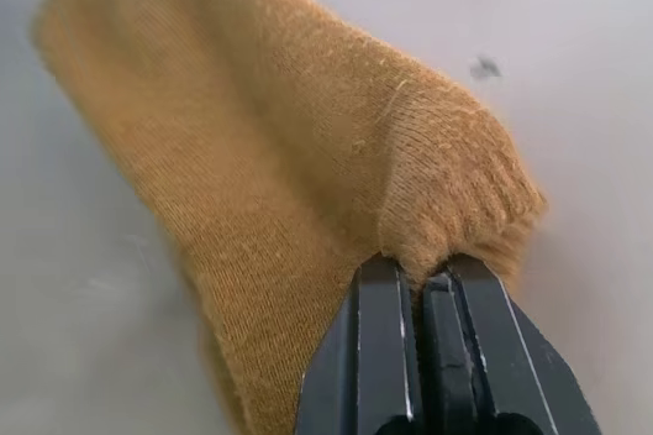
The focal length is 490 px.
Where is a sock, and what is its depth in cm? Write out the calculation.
Location: (293, 150)
Endpoints: (168, 234), (450, 81)
Apparent size = √((450 − 168)² + (234 − 81)²) = 321 px
Real size ≈ 7.2 cm
Distance = focal length × real size / apparent size = 490 × 7.2 / 321 = 11.0 cm
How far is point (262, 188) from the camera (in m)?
0.117
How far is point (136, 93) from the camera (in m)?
0.136
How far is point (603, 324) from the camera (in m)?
0.104
